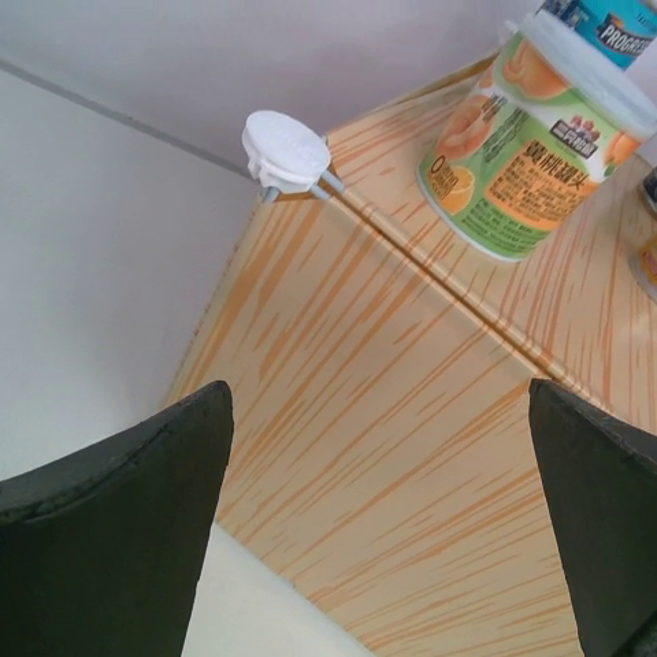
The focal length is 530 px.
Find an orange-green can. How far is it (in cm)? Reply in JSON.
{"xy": [555, 117], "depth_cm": 21.1}
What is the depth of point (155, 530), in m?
0.10
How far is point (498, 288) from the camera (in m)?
0.24
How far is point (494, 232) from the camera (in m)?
0.25
